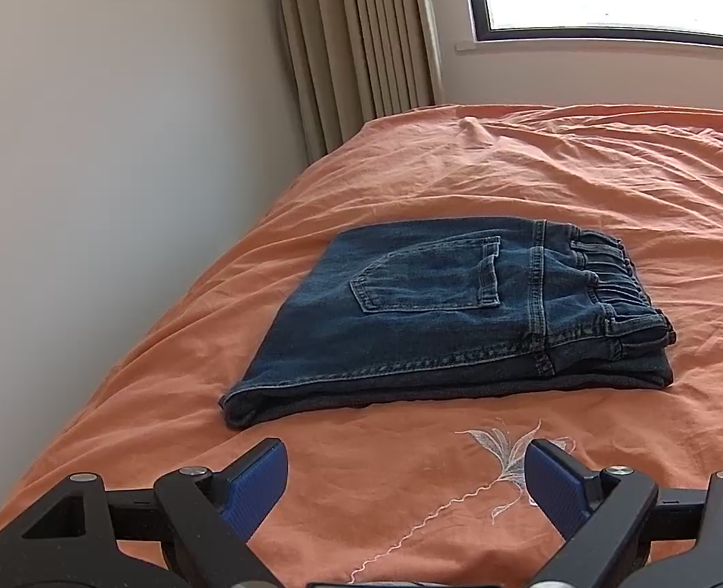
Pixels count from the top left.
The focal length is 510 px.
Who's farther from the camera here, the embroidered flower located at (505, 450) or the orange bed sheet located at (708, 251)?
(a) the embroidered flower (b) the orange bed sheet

(b) the orange bed sheet

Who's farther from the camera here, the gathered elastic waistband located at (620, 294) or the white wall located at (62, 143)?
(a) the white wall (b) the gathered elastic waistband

(a) the white wall

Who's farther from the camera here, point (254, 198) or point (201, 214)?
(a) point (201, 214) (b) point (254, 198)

(b) point (254, 198)

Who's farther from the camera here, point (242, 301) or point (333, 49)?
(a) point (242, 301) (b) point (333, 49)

(b) point (333, 49)

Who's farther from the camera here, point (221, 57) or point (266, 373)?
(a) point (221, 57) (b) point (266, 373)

(a) point (221, 57)

